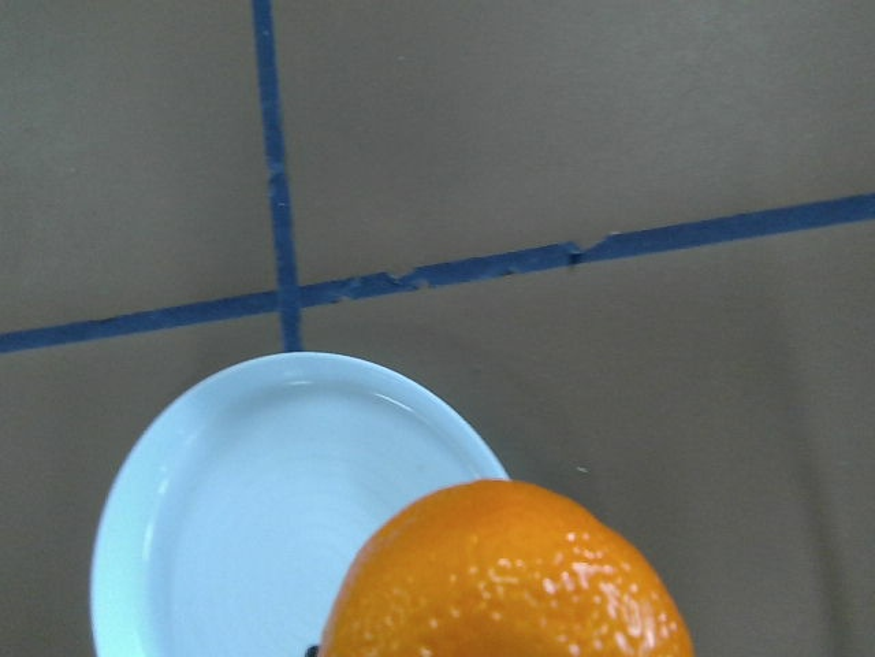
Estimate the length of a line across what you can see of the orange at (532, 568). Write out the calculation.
Physical size ≈ 5.5 cm
Opposite edges: (352, 568), (652, 568)
Size in the image = 652 - 352 = 300 px
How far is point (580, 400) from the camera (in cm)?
25.1
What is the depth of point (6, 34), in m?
0.345
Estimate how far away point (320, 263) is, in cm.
28.5
